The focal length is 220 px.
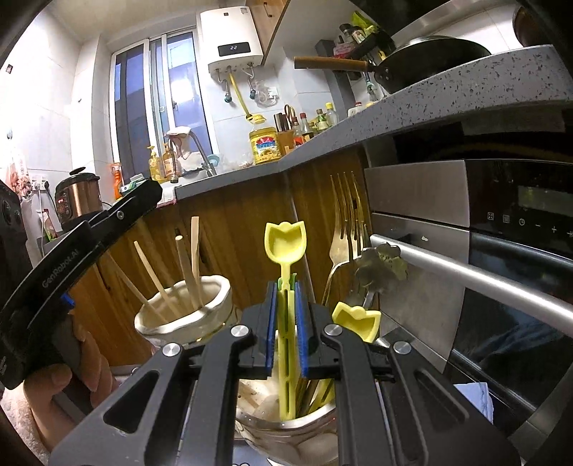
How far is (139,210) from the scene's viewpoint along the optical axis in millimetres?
121

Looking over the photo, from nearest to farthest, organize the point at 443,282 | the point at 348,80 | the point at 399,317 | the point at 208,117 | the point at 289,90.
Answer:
the point at 443,282
the point at 399,317
the point at 348,80
the point at 289,90
the point at 208,117

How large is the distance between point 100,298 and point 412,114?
1.12 m

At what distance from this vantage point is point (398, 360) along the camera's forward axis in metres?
0.06

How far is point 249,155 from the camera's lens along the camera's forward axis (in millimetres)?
1218

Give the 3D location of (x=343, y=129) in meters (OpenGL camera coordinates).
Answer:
(0.095, 0.169, -0.316)

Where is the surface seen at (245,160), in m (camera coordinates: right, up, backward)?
(-0.222, 0.428, -1.195)

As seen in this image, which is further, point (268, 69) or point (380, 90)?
point (268, 69)

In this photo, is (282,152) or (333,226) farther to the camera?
(282,152)

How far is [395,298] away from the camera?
35.5 cm

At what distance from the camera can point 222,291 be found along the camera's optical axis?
14.7cm

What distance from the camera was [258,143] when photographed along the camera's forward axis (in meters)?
1.10

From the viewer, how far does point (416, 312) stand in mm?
301

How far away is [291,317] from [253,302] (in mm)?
791

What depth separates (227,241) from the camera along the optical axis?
0.79m

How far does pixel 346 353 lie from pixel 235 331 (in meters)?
0.04

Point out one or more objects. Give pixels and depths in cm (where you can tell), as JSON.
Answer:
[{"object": "yellow tulip-shaped spoon", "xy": [285, 243], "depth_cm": 14.7}, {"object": "metal holder", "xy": [287, 433]}, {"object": "fork", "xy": [346, 229]}]

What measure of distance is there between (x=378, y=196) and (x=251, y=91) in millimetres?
1238
